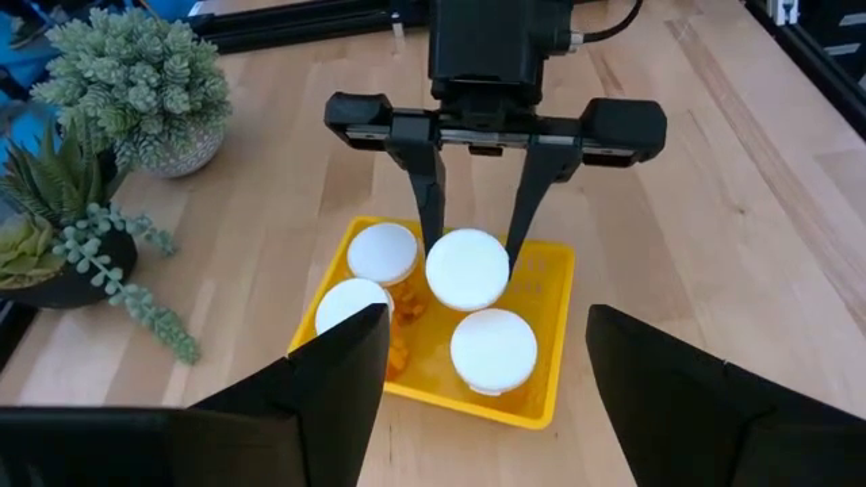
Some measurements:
- From the camera's perspective, should a hand pushing the pill bottle at column 383, row 256 sideways toward the gripper start on its left or right side?
= left
- After a quarter turn clockwise of the image, which of the pill bottle at column 383, row 256 or the round white cap at column 494, row 346 lies closer to the right edge?
= the pill bottle
- In a y-up frame laid over the photo, is the y component of the offset vector from the pill bottle at column 383, row 256 toward the round white cap at column 494, row 346 positive or negative?
= negative
